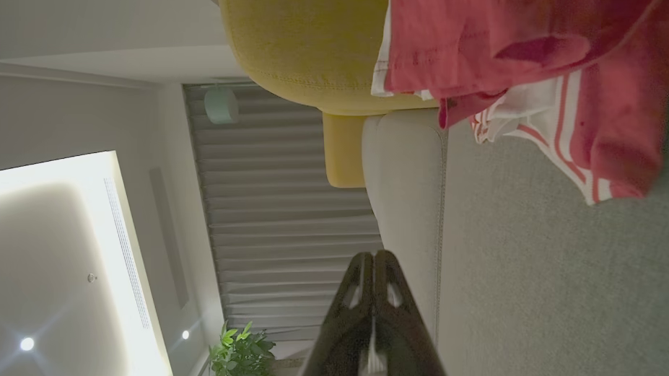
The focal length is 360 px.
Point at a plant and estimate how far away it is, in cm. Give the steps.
Pixel: (240, 356)
Edges: (210, 370), (272, 365)
Span in the image = √((272 − 210)² + (370 − 365)²) = 62 px
Real span ≈ 60.8 cm
Depth = focal length × real span ÷ span in the image = 360 × 60.8 ÷ 62 = 353.0 cm
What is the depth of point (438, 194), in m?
0.63
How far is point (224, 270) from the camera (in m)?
4.17
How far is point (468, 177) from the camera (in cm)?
32.2
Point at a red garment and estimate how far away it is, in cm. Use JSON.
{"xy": [512, 15], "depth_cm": 9.9}
